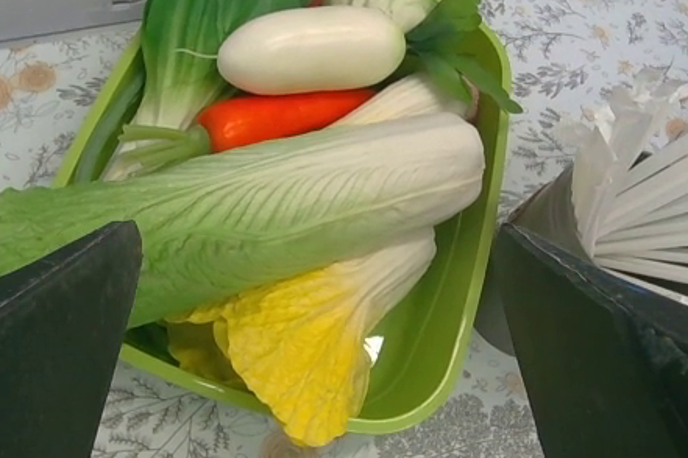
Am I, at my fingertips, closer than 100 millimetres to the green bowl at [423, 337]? nope
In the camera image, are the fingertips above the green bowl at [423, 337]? yep
